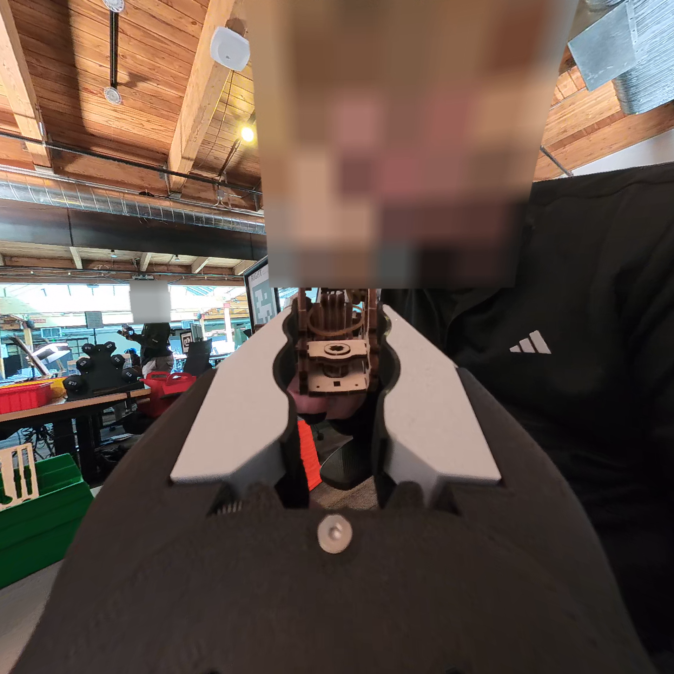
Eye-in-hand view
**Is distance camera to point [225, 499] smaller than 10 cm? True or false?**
true

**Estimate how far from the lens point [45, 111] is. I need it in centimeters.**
It's about 275.3 cm away.

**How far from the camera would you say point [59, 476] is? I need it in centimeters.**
Looks like 54.1 cm.

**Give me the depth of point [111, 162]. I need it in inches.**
It's roughly 132.8 in from the lens.

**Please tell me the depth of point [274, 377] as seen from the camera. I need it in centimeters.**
About 8.9 cm.

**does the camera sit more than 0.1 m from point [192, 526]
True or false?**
false

